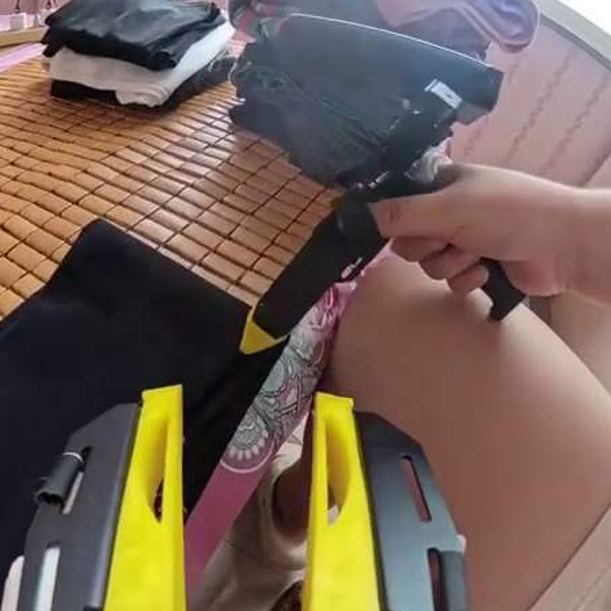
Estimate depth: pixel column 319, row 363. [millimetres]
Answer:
386 mm
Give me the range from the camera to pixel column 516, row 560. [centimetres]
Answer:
17.6 cm
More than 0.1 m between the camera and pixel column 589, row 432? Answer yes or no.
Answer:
Yes
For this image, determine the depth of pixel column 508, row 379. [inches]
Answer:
9.4 in
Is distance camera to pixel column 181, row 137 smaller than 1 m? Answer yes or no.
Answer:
Yes
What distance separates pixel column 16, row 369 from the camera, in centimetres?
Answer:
24.3 cm
